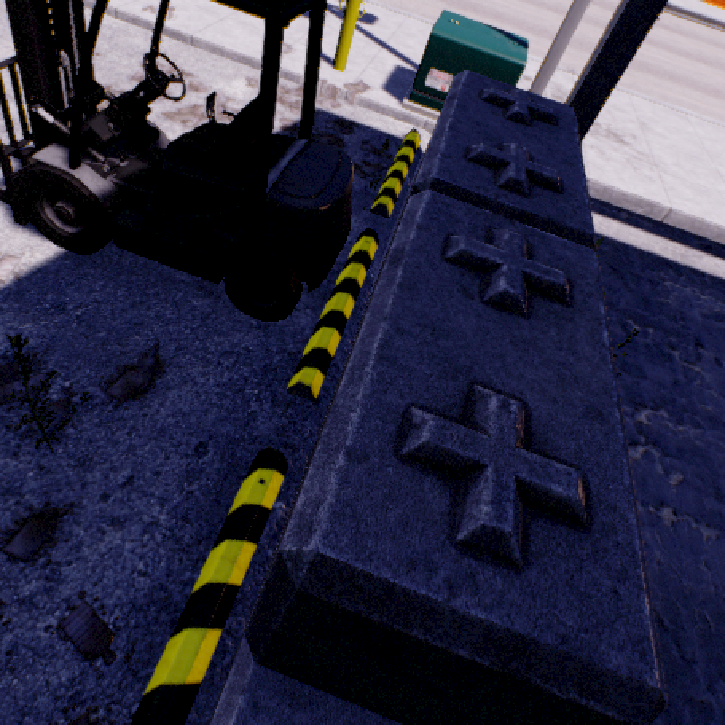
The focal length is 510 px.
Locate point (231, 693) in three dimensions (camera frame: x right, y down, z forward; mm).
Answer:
(-477, 1184, 1890)

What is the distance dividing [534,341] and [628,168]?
7681mm

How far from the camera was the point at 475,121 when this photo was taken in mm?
3202

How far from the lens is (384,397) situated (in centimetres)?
159

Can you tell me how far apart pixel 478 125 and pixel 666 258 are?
18.8ft

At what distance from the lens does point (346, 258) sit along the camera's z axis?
502cm

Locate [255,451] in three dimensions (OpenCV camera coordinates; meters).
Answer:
(-0.73, 0.59, 3.44)

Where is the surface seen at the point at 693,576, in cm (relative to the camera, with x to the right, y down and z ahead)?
(280, 180, 467)

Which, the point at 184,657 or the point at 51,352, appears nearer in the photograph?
the point at 184,657

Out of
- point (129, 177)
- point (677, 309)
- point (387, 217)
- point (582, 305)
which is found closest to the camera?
point (582, 305)

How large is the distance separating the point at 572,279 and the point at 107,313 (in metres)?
3.27

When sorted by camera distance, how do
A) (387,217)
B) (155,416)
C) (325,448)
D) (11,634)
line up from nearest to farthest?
(325,448)
(11,634)
(155,416)
(387,217)

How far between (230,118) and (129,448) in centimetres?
473

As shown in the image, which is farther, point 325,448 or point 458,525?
point 325,448

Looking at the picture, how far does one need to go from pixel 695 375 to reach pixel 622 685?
19.6ft

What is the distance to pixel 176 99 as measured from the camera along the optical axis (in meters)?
3.46

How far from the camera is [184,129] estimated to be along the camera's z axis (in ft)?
18.9

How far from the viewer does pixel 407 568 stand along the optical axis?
127 cm

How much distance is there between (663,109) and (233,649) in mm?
12628

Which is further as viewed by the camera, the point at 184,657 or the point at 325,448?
the point at 184,657

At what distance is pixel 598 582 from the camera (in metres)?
1.40

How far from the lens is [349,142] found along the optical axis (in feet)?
21.7

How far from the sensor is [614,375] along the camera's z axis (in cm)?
198
